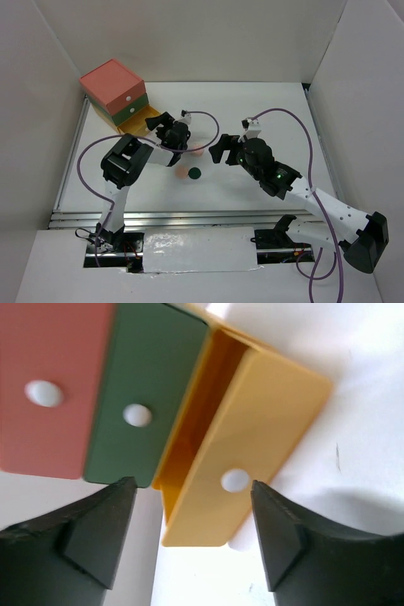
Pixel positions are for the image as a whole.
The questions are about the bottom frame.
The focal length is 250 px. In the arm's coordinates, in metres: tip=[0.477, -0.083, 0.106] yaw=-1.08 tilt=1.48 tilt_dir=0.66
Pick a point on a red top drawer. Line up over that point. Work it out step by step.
Red top drawer: at (44, 386)
Spot straight below the gripper: (298, 506)
Gap right in the image ~ -0.064 m
Gap up in the image ~ 0.086 m
Image right, in the arm's axes = (cos(yaw), sin(yaw)) = (cos(-1.08), sin(-1.08)) = (0.471, -0.882)
Image up, in the arm's axes = (-sin(yaw), cos(yaw)) = (0.882, 0.471)
Move = gap right * image right + gap up * image up = -0.064 * (0.471, -0.882) + 0.086 * (0.882, 0.471) = (0.046, 0.097) m
Target = tip + move = (0.477, -0.083) + (0.046, 0.097) = (0.523, 0.014) m
Length of the move = sqrt(0.046**2 + 0.097**2) = 0.107 m
Lined up before moving (within 0.02 m)? 0.107 >= 0.02, so no
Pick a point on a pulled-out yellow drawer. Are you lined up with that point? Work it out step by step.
Pulled-out yellow drawer: at (246, 429)
Spot straight below the gripper: (298, 506)
Gap right in the image ~ 0.010 m (measured in the arm's xy plane; from this camera angle, the point appears left of the landing spot)
Gap up in the image ~ 0.046 m
Image right, in the arm's axes = (cos(yaw), sin(yaw)) = (cos(-1.08), sin(-1.08)) = (0.471, -0.882)
Image up, in the arm's axes = (-sin(yaw), cos(yaw)) = (0.882, 0.471)
Move = gap right * image right + gap up * image up = 0.010 * (0.471, -0.882) + 0.046 * (0.882, 0.471) = (0.045, 0.013) m
Target = tip + move = (0.477, -0.083) + (0.045, 0.013) = (0.522, -0.070) m
Length of the move = sqrt(0.045**2 + 0.013**2) = 0.047 m
Lined up (within 0.02 m)? 0.047 >= 0.02, so no
